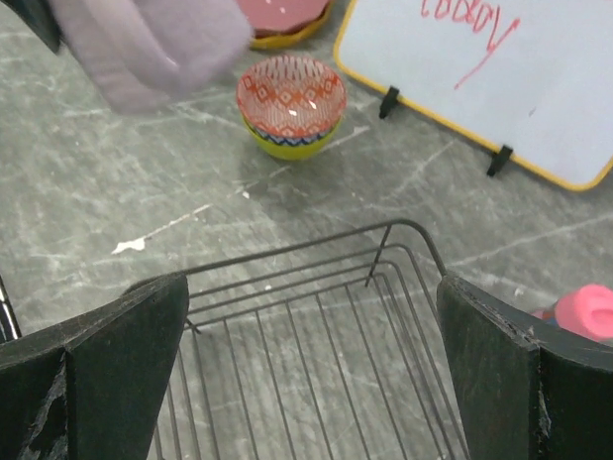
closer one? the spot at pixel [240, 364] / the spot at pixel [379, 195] the spot at pixel [240, 364]
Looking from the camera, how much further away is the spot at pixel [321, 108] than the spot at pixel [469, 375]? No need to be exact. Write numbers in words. thirty-nine centimetres
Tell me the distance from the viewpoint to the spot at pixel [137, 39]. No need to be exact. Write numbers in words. nineteen centimetres
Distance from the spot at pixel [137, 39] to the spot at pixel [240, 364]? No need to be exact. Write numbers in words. thirty-one centimetres
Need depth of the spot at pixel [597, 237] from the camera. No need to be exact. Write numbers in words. forty-eight centimetres
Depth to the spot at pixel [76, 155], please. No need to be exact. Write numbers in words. fifty centimetres
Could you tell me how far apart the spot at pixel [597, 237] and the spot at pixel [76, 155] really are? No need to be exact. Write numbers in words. sixty-one centimetres
